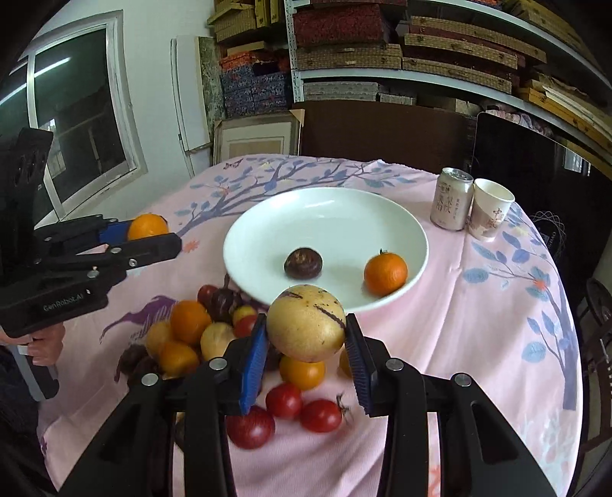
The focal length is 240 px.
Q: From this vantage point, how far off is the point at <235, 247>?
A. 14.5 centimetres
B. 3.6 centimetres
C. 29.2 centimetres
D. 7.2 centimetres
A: C
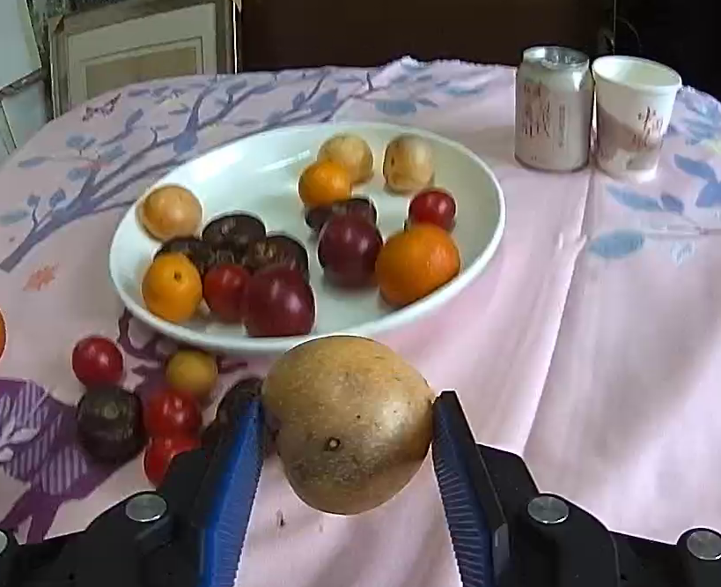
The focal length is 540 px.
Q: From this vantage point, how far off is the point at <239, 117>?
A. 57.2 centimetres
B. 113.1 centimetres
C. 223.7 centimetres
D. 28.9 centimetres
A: A
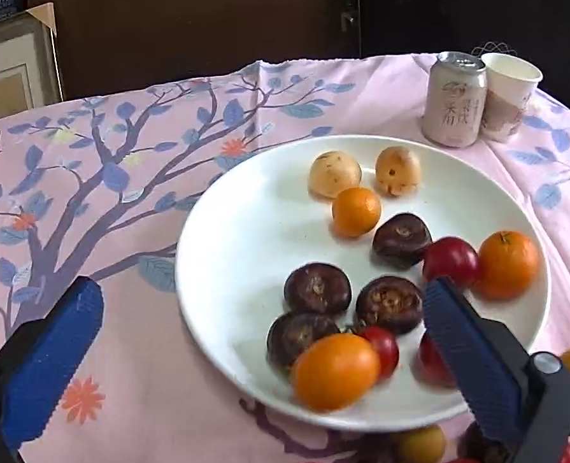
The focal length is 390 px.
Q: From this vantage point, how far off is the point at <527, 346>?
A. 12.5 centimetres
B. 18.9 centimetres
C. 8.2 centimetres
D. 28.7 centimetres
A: B
